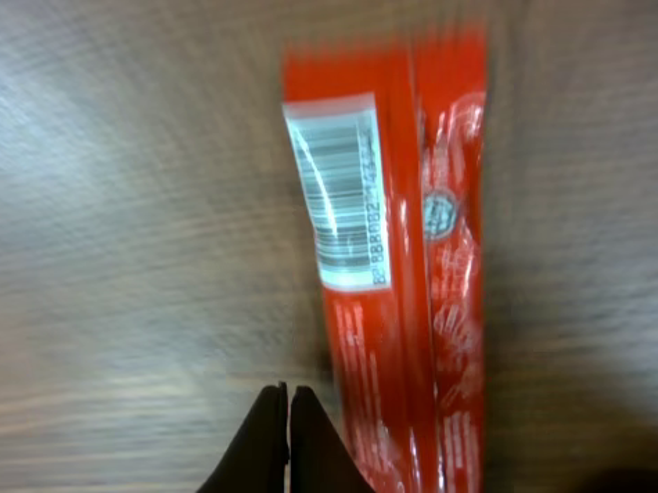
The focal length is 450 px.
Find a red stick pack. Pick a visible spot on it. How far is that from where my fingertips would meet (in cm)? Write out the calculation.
Where the fingertips would meet: pixel (287, 407), depth ~ 9.5 cm
Red stick pack: pixel (355, 105), depth ~ 7.8 cm
Ahead = object depth - fingertip depth = 7.8 - 9.5 = -1.7 cm
Right of the fingertips ~ 1.2 cm
Down from the fingertips ~ -5.9 cm
Distance = sqrt(ahead**2 + right**2 + down**2) = sqrt((-1.7)**2 + 1.2**2 + (-5.9)**2) = 6.3 cm
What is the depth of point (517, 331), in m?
0.100
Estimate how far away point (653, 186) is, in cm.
8.6
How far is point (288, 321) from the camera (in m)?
0.106
